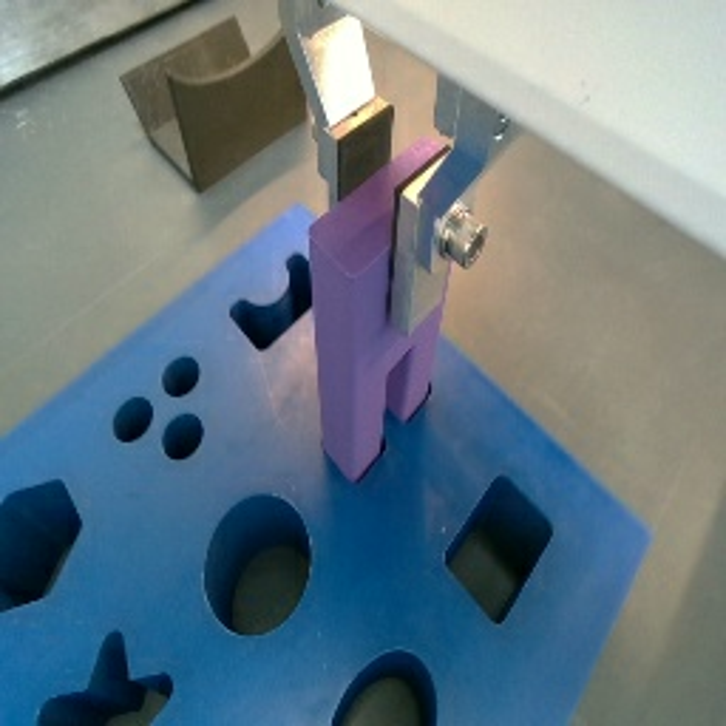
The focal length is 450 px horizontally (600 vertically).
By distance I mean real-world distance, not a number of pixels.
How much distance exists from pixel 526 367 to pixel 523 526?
0.334 ft

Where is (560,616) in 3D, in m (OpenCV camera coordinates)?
(0.079, 0.072, 0.169)

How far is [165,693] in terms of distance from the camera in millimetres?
172

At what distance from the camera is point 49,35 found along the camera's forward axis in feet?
1.430

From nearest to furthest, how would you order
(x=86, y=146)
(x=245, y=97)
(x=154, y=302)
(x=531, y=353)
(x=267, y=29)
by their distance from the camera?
1. (x=531, y=353)
2. (x=154, y=302)
3. (x=245, y=97)
4. (x=86, y=146)
5. (x=267, y=29)

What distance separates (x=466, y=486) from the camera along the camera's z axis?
193 millimetres

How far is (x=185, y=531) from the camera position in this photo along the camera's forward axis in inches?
7.26

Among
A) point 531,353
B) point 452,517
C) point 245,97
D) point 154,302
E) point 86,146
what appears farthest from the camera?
point 86,146

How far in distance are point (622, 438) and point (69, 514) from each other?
0.299m

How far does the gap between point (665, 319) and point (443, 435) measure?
20.0 centimetres

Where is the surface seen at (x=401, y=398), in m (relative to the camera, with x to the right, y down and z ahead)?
(0.021, 0.011, 0.199)

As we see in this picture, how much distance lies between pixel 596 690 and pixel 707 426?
0.143 m

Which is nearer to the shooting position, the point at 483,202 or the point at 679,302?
the point at 679,302

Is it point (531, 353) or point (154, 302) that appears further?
point (154, 302)

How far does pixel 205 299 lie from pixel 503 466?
6.52 inches

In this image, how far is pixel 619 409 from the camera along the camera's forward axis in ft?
0.876

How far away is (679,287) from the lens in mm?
311

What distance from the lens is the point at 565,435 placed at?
259mm

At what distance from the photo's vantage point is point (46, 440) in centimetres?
20.3

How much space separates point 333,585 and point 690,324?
278 millimetres

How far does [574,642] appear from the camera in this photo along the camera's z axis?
16.5 centimetres

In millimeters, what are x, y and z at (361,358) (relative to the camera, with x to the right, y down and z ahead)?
(2, -2, 146)

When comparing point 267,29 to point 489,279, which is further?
point 267,29
